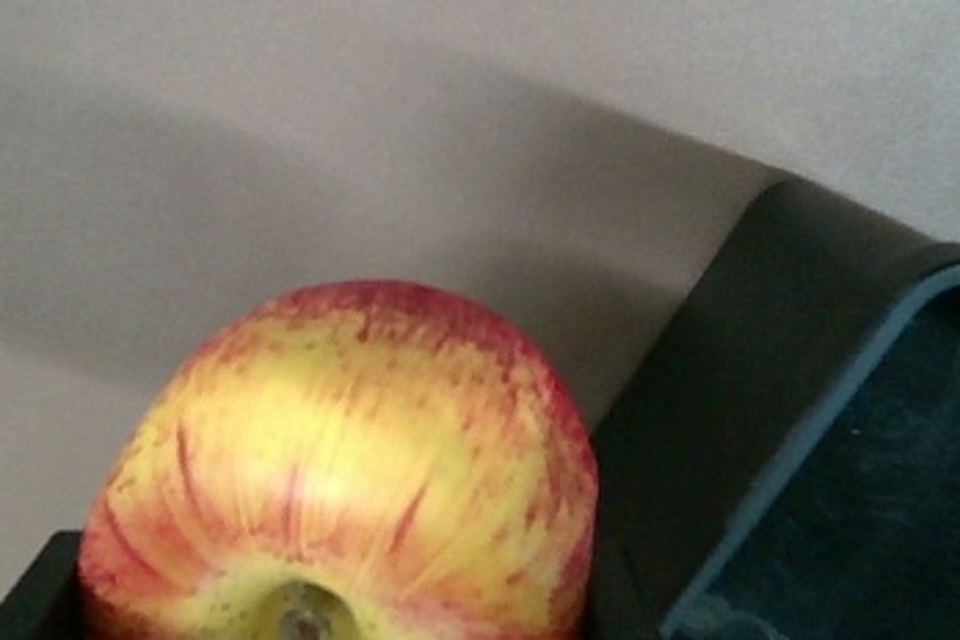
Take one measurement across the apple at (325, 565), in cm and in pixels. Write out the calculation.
Real size ≈ 6.4 cm
Edge pixels: (86, 528), (582, 606)
Size in pixels = √((582 − 86)² + (606 − 528)²) = 502 px
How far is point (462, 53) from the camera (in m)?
0.249
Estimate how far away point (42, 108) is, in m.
0.261
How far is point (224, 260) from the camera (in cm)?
26.7
